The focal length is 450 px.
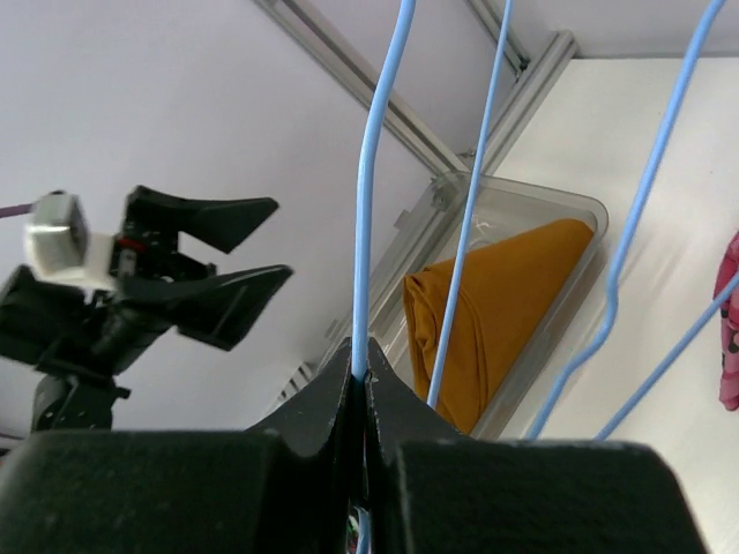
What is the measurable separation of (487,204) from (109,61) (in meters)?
0.553

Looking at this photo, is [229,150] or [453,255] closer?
[229,150]

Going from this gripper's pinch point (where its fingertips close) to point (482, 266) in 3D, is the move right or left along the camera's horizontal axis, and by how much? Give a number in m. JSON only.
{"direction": "right", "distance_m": 0.120}

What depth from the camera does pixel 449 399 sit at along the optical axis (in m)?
0.467

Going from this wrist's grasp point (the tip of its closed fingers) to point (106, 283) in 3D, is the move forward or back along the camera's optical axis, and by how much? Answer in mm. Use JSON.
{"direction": "forward", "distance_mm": 180}

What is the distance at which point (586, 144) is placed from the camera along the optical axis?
0.674 meters

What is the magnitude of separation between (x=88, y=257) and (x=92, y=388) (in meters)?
0.126

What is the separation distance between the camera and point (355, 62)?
0.588 meters

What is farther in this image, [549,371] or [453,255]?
[453,255]

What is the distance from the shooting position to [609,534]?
0.097 ft

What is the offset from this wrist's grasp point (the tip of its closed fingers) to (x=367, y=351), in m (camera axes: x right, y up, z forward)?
(0.003, 0.001, -0.025)

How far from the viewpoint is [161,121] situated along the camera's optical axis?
60.8 centimetres

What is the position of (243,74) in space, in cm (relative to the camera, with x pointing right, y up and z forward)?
(-17.9, 29.3, 63.8)

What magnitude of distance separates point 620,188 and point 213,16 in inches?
23.29

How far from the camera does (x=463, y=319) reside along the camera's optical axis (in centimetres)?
43.7

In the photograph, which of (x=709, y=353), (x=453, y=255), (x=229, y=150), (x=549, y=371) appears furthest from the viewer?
(x=453, y=255)

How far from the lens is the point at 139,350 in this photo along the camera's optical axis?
385 mm

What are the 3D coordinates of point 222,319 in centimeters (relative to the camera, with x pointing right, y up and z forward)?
(-11.5, -3.0, 35.2)

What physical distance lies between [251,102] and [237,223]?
319 millimetres

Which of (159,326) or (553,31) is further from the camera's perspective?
(553,31)

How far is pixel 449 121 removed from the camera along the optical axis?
2.818ft

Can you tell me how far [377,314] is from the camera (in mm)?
774

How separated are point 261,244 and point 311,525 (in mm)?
724

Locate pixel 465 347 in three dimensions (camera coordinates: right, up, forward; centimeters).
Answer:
(9.4, -6.6, 44.3)

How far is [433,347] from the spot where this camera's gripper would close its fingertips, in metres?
0.295

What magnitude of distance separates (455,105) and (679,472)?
0.680 m

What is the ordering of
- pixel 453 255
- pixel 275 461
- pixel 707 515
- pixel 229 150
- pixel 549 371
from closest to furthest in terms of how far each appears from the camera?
pixel 275 461, pixel 707 515, pixel 549 371, pixel 229 150, pixel 453 255
